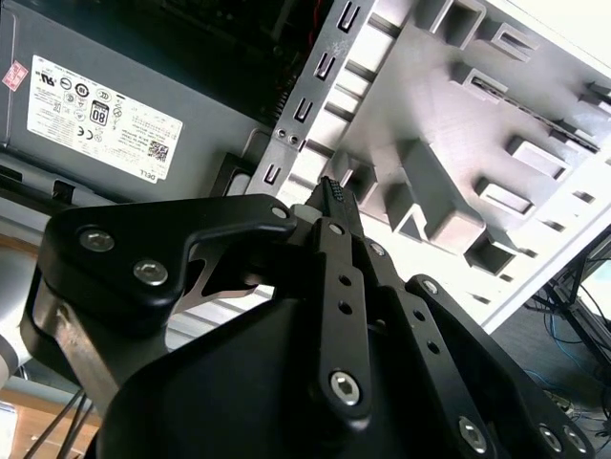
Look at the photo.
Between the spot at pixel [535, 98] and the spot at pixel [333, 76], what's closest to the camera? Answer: The spot at pixel [333, 76].
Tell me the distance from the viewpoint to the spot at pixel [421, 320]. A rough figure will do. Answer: Approximately 9 centimeters.
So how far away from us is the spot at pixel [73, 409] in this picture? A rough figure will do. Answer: Approximately 58 centimeters.
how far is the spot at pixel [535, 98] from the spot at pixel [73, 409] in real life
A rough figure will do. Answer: Approximately 73 centimeters.
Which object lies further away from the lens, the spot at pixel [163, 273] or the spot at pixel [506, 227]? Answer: The spot at pixel [506, 227].
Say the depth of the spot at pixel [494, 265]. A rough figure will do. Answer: Approximately 39 centimeters.
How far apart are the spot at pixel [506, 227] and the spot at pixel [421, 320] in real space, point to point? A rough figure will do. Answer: Approximately 36 centimeters.
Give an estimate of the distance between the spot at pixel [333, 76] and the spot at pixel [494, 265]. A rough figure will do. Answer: Approximately 31 centimeters.
